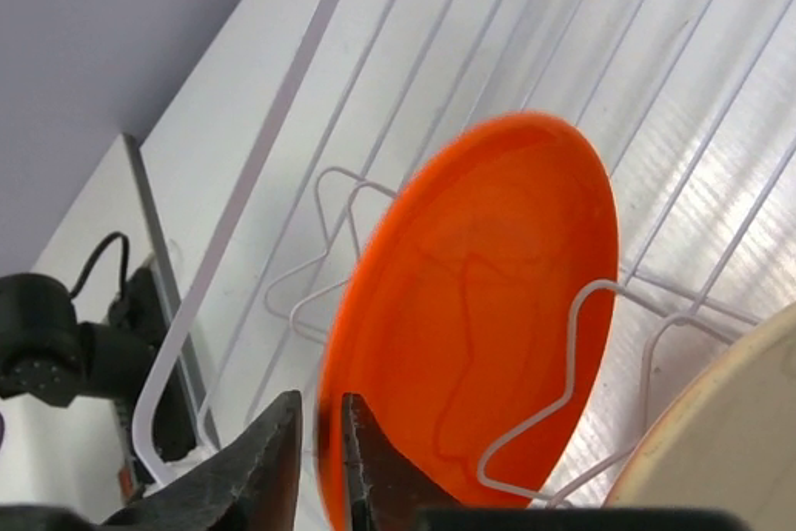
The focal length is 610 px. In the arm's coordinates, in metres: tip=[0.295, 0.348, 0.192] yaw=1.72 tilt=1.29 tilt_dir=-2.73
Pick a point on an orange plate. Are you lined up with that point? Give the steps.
Orange plate: pixel (447, 336)
Going straight down, the gripper lands at: (472, 439)
Error right in the picture ≈ 0.007 m (as if seen from straight overhead; perspective puts the point's pixel left of the landing spot)
Error up in the picture ≈ 0.028 m
Picture right, in the arm's axes = (cos(yaw), sin(yaw)) = (cos(1.72), sin(1.72)) = (-0.149, 0.989)
Picture up, in the arm's axes = (-sin(yaw), cos(yaw)) = (-0.989, -0.149)
Move = error right * picture right + error up * picture up = 0.007 * (-0.149, 0.989) + 0.028 * (-0.989, -0.149) = (-0.029, 0.003) m
New position = tip + move = (0.295, 0.348) + (-0.029, 0.003) = (0.266, 0.351) m
Distance to move = sqrt((-0.029)^2 + 0.003^2) = 0.029 m
Lined up (within 0.02 m)? 0.029 >= 0.02, so no
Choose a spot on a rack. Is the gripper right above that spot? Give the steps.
Rack: pixel (684, 70)
Going straight down, the gripper lands at: (472, 439)
Error right in the picture ≈ 0.069 m
Error up in the picture ≈ 0.170 m
Picture right, in the arm's axes = (cos(yaw), sin(yaw)) = (cos(1.72), sin(1.72)) = (-0.149, 0.989)
Picture up, in the arm's axes = (-sin(yaw), cos(yaw)) = (-0.989, -0.149)
Move = error right * picture right + error up * picture up = 0.069 * (-0.149, 0.989) + 0.170 * (-0.989, -0.149) = (-0.178, 0.043) m
New position = tip + move = (0.295, 0.348) + (-0.178, 0.043) = (0.117, 0.391) m
Distance to move = sqrt((-0.178)^2 + 0.043^2) = 0.183 m
Lined up (within 0.02 m)? 0.183 >= 0.02, so no
